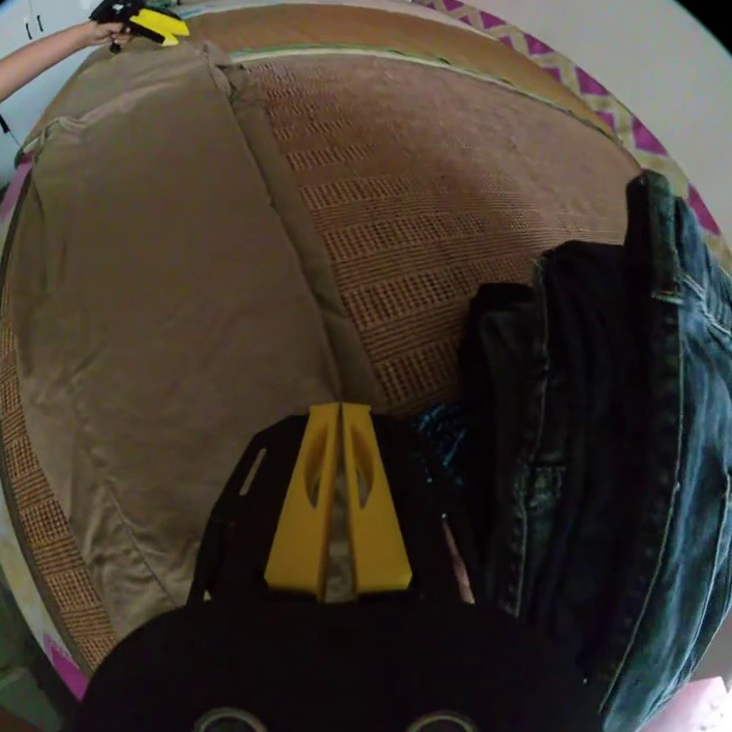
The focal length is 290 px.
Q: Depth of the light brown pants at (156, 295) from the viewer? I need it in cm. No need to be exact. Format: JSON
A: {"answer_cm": 20}
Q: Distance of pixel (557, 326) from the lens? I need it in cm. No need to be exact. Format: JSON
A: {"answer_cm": 14}
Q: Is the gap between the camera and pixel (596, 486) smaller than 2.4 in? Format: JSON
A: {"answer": false}
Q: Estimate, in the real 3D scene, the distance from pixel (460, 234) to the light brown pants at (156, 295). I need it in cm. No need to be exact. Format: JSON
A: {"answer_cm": 32}
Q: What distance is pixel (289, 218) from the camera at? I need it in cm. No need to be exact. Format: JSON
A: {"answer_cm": 25}
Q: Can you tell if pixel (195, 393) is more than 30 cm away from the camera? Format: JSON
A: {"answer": false}
